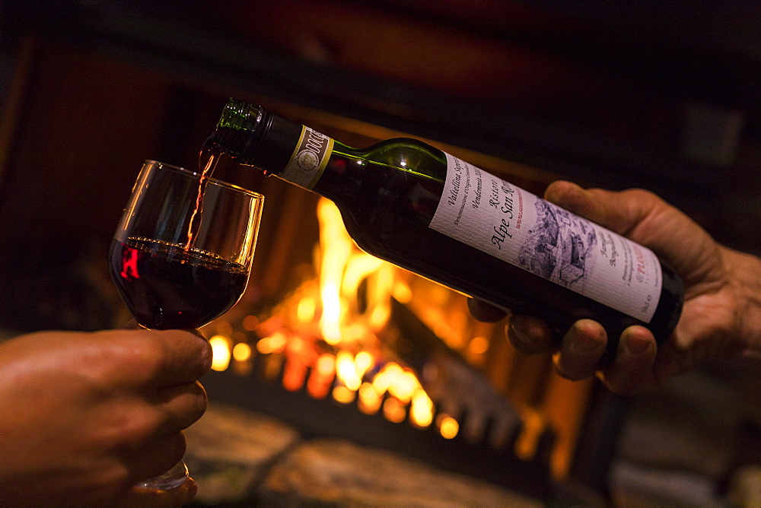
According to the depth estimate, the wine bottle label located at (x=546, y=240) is 37.1cm from the camera.
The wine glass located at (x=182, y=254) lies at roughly 34.5cm from the camera.
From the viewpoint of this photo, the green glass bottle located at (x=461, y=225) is 36.2cm away.
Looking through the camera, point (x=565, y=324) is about 40.1cm away.
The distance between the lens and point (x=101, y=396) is 28.5cm.
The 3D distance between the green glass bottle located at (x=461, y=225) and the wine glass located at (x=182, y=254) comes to 13.1cm.
